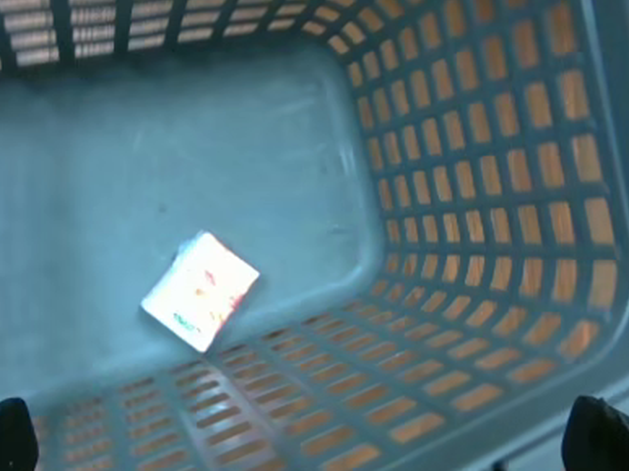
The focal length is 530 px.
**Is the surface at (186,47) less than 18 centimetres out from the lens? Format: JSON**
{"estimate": false}

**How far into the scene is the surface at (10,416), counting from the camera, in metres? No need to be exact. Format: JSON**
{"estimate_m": 0.09}

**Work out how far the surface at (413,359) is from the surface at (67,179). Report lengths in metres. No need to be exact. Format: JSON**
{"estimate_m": 0.27}

